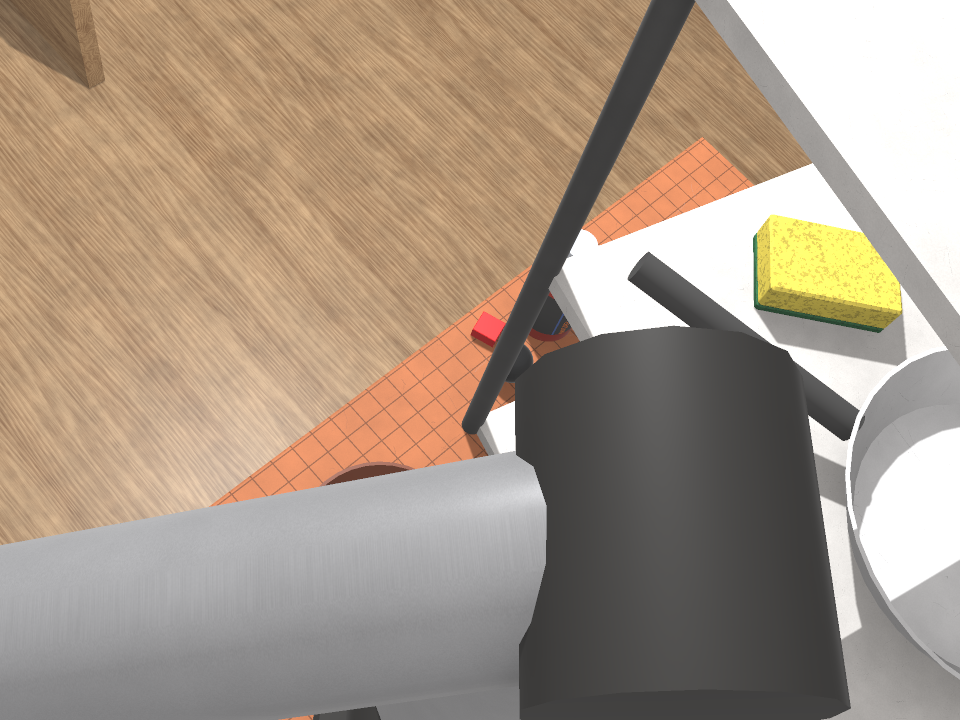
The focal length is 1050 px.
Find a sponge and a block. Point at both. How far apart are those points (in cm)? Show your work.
Sponge: at (823, 275), depth ≈ 71.9 cm
Block: at (488, 329), depth ≈ 100.7 cm
Difference in the image plane ≈ 22.8 cm
Depth difference = 100.7 - 71.9 = 28.8 cm
Distance = √(difference in the image plane² + depth difference²) = √(22.8² + 28.8²) = 36.7 cm
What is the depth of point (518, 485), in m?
0.33
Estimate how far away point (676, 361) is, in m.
0.32
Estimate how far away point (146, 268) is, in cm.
191.0
